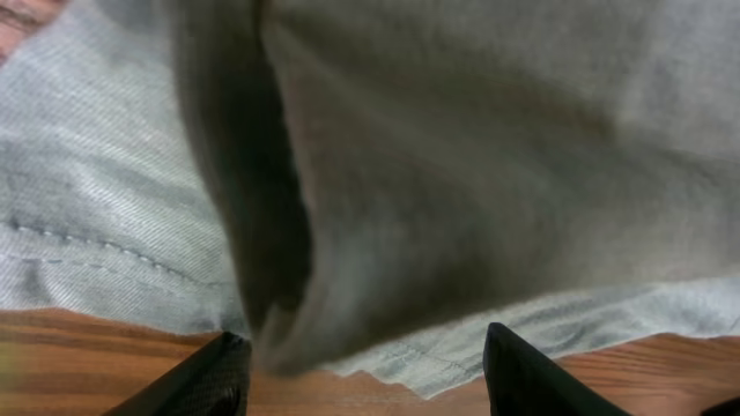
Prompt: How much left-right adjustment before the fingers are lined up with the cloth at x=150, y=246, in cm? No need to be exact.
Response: Left 4 centimeters

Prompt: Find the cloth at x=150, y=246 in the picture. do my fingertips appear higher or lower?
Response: Lower

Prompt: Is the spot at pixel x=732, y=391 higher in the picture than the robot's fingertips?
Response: No

